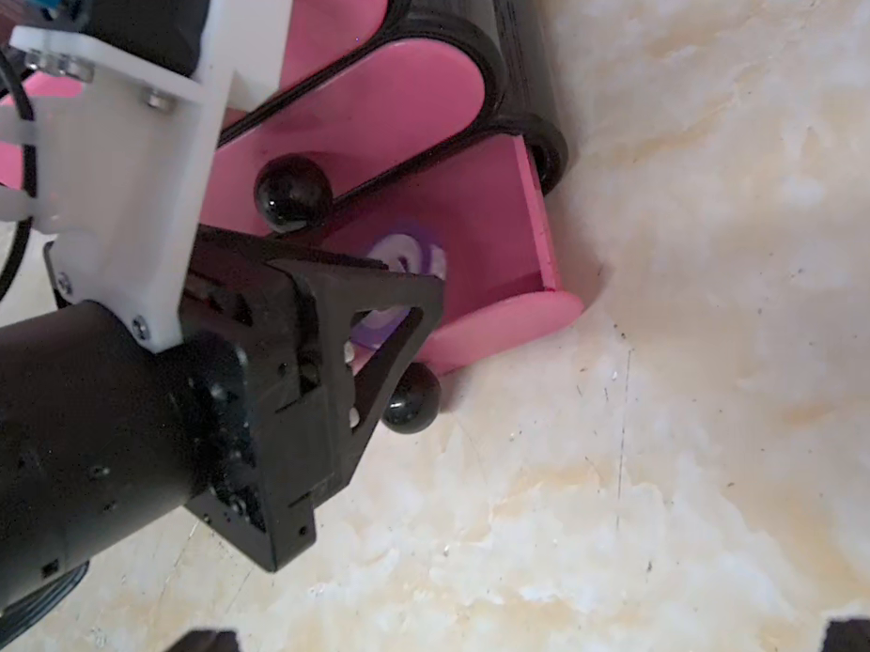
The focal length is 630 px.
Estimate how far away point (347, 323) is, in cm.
19.3
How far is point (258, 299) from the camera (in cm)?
16.8
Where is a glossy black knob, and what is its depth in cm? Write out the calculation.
Pixel: (294, 197)
Edges: (257, 206), (326, 179)
Size in pixels = sqrt((326 - 257)^2 + (206 - 179)^2) = 74 px
True size ≈ 2.9 cm
Depth = focal length * true size / size in pixels = 630 * 2.9 / 74 = 24.7 cm
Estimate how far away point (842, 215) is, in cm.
25.2
